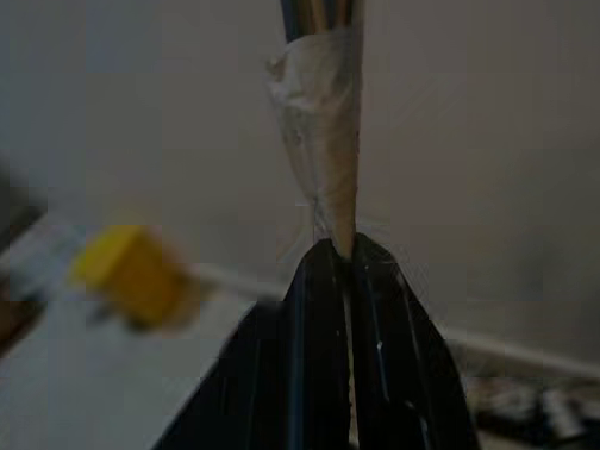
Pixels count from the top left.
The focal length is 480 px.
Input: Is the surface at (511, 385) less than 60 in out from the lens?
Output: yep
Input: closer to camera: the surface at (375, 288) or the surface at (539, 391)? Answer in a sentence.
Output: It's the surface at (375, 288).
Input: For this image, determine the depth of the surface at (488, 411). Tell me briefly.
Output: 30.2 in or so.
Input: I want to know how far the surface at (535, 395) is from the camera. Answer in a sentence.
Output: It's about 29.7 in away.
